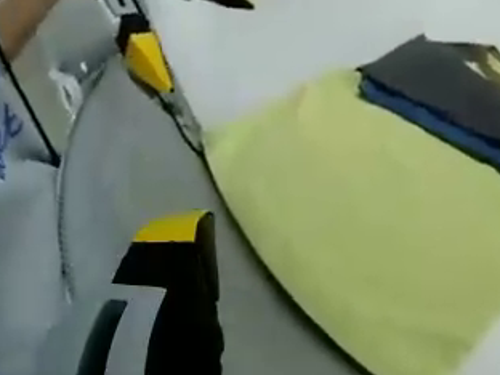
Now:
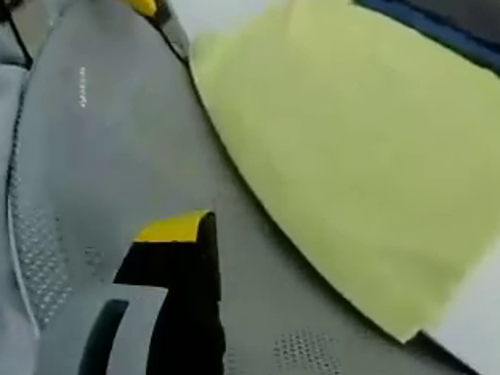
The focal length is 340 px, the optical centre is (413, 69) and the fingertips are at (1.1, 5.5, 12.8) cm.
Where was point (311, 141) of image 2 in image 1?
[327, 232]
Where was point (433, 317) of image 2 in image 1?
out of view
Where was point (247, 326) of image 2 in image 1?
out of view
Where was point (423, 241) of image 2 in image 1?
[434, 320]
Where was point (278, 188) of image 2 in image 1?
[297, 272]
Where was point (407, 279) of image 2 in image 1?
[420, 351]
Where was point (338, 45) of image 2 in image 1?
[348, 141]
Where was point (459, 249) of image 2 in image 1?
[465, 324]
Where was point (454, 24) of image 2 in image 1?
[454, 120]
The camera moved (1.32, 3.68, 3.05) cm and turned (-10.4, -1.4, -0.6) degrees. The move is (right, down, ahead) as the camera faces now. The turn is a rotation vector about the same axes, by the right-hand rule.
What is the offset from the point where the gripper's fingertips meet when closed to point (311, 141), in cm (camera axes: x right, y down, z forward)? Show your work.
Match in image 1: (327, 232)
Lens distortion: too large to triangulate
Depth by eye ≈ 25.9 cm
Right of the camera ≈ -8.1 cm
Down from the camera ≈ 5.8 cm
From the fingertips = (right, down, depth) - fingertips = (-8.1, 5.8, 25.9) - (1.1, 5.5, 12.8) = (-9.2, 0.3, 13.1) cm
Between the fingers? no
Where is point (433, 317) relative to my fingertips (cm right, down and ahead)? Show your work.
Match in image 1: out of view, so can't triangulate
Depth by eye ≈ 16.0 cm
Right of the camera ≈ 1.2 cm
Down from the camera ≈ 14.6 cm
From the fingertips = (right, down, depth) - fingertips = (1.2, 14.6, 16.0) - (1.1, 5.5, 12.8) = (0.1, 9.1, 3.2) cm
Between the fingers? no
